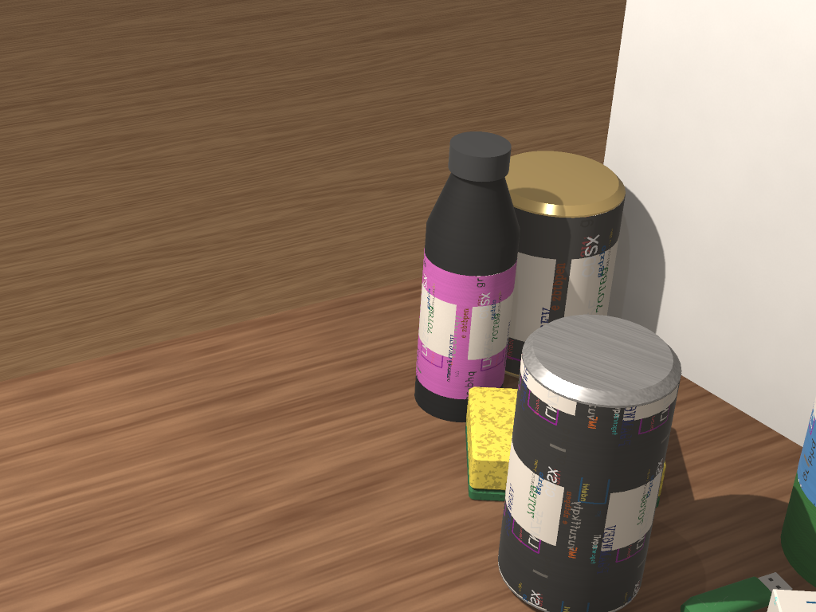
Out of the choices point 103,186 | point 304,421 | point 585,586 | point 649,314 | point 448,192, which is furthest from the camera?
point 103,186

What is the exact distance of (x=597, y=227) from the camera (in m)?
0.715

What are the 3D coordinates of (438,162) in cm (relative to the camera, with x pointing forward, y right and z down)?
(260.4, 5.8, -27.3)

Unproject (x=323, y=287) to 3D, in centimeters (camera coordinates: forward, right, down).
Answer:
(218.5, -13.5, -3.0)

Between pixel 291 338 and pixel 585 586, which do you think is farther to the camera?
pixel 291 338

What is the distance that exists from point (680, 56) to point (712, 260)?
0.109 meters

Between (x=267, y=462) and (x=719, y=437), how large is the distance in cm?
23.9

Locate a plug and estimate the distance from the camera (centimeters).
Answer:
(737, 595), 61.2 centimeters

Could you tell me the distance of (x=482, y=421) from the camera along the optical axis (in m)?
0.683

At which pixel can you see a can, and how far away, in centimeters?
(586, 462), 55.7 centimeters

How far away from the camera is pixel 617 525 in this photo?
1.889 feet

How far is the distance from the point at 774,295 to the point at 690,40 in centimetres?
13.8

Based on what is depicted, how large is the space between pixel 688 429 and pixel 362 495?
185 mm

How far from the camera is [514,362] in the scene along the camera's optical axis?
0.756 m

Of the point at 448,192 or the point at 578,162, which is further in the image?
the point at 578,162

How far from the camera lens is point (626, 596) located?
60.6 cm

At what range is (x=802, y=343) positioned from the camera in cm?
70.4

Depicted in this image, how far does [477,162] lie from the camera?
658 millimetres

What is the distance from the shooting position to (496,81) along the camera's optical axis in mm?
2966
